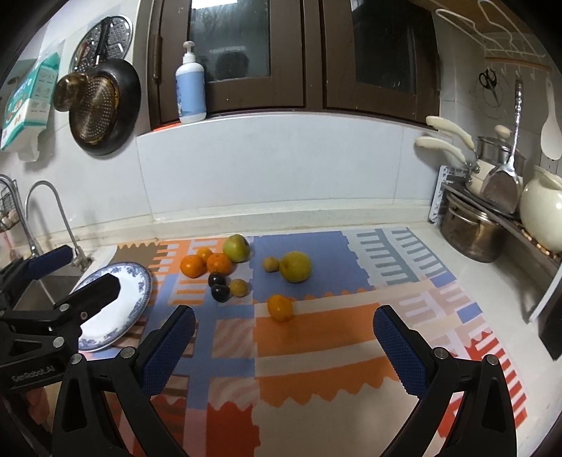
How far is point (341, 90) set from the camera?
1.292ft

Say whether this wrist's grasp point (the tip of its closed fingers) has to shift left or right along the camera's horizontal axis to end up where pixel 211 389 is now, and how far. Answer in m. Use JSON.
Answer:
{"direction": "left", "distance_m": 0.080}

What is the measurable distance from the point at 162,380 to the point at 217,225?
416 millimetres

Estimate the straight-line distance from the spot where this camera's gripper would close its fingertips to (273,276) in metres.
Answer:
0.22

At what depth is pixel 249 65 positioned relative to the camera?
0.36m

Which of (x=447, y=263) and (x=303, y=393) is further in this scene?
(x=447, y=263)

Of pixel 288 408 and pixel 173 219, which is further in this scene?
pixel 173 219

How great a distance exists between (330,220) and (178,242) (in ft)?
1.12

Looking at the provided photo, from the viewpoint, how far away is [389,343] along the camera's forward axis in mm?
85

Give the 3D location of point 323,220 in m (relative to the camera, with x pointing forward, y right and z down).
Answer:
(0.480, 0.088, -0.049)

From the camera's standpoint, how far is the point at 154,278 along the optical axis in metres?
0.34

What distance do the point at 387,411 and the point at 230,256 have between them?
1.060 feet

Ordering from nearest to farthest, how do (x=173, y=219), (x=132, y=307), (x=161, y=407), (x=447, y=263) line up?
(x=161, y=407), (x=132, y=307), (x=447, y=263), (x=173, y=219)

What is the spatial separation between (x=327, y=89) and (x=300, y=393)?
0.55 m

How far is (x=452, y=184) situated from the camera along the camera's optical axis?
0.41 metres

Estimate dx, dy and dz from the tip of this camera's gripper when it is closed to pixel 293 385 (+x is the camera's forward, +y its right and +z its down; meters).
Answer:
(0.067, 0.009, 0.117)

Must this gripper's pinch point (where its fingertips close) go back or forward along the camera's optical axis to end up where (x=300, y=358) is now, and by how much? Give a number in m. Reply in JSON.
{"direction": "forward", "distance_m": 0.096}

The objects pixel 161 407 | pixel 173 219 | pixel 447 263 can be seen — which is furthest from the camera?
pixel 173 219

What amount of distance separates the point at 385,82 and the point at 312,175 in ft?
1.06

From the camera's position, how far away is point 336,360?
220 mm

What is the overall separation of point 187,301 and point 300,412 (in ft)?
0.74

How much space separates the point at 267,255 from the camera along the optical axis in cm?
39.7

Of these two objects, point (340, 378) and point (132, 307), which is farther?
point (132, 307)

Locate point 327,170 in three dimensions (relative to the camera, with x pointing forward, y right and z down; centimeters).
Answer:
(43.5, 9.2, -15.2)

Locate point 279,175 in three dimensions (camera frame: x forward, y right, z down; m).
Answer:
(0.431, -0.011, -0.137)

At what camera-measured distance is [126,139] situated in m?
0.33

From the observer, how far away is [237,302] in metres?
0.30
